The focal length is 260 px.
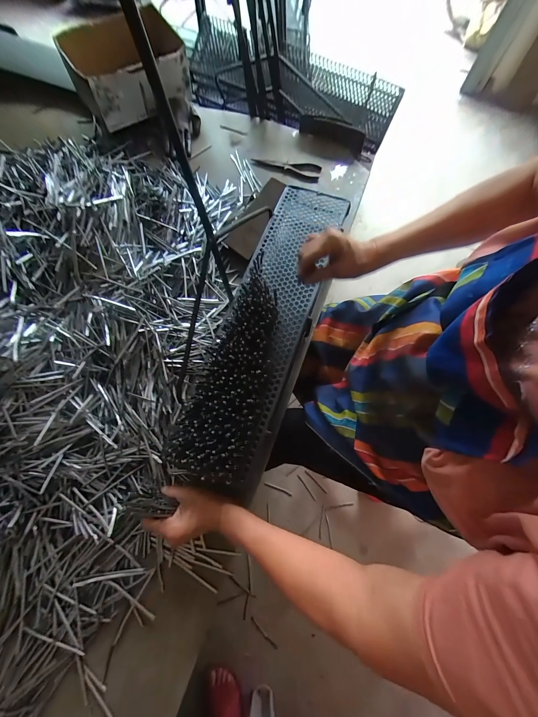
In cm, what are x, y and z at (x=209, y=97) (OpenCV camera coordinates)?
(-19.3, -84.2, 84.9)

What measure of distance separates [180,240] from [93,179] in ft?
0.667

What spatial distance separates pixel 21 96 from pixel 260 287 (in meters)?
0.996

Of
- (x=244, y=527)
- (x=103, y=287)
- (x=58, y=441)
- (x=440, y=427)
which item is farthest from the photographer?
(x=103, y=287)

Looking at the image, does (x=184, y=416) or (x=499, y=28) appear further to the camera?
(x=499, y=28)

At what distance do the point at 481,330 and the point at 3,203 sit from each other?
0.886m

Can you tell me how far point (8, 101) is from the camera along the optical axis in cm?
77.0

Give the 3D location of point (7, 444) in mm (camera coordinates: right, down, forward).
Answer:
(-432, 142, 435)

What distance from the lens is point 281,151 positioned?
712mm

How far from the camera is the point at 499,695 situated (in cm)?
15.5

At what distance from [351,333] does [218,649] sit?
972 mm

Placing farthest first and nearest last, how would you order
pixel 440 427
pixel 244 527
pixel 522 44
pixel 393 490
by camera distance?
pixel 522 44 → pixel 393 490 → pixel 244 527 → pixel 440 427

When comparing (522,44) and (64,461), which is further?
(522,44)

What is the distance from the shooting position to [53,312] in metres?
0.515

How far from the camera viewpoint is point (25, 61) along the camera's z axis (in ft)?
2.294

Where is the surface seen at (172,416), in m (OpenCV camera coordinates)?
(-0.181, 0.109, 0.493)

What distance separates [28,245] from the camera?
53.6 centimetres

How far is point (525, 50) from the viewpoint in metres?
1.499

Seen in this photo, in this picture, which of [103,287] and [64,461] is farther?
[103,287]

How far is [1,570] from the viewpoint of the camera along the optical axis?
0.418 meters

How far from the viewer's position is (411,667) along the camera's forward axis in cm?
22.4

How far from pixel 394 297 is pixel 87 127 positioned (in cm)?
98.2

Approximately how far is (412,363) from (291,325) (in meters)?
0.210
